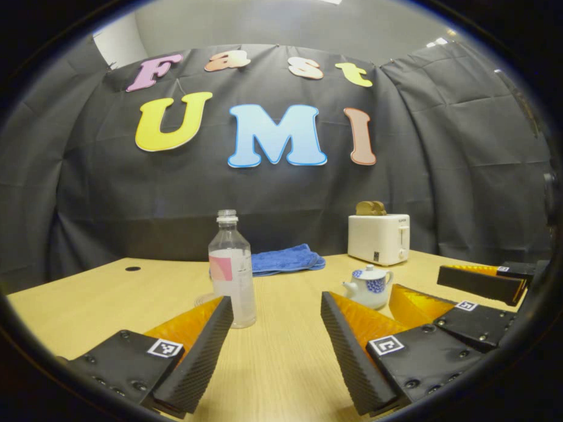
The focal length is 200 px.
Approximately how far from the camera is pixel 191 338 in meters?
0.07

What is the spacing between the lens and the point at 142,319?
8.81 inches

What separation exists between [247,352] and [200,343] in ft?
0.58

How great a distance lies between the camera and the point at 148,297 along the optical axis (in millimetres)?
317

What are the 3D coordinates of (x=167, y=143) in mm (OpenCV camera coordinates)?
(-457, -314, 645)

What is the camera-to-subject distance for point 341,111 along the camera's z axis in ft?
2.46

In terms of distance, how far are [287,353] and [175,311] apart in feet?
0.75

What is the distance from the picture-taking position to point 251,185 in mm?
677

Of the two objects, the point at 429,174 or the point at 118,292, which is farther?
the point at 429,174

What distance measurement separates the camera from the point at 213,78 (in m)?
0.68

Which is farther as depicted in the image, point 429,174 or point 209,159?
point 429,174

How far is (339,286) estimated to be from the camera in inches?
16.21

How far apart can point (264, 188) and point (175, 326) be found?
2.046 ft

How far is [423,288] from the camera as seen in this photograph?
303 millimetres

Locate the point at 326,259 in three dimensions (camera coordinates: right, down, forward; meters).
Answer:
(0.161, 0.197, 0.658)

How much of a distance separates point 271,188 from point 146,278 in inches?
21.22

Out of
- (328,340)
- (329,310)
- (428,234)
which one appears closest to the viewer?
(329,310)

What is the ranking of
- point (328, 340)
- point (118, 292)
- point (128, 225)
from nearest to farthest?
point (328, 340) < point (118, 292) < point (128, 225)

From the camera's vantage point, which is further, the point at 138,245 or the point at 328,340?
the point at 138,245

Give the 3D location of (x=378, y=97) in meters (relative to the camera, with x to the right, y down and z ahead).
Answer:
(0.537, -0.703, 0.794)

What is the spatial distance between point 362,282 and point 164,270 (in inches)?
22.95

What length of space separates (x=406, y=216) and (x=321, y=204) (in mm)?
316

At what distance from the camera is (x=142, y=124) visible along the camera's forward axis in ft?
2.07
